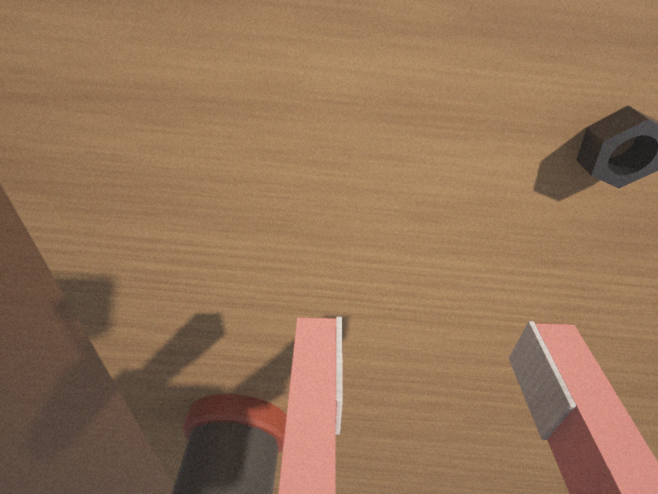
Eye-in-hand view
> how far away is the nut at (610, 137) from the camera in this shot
Approximately 5.6 inches.
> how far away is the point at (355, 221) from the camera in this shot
Approximately 7.5 inches.
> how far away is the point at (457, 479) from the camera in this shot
Approximately 16.4 inches.
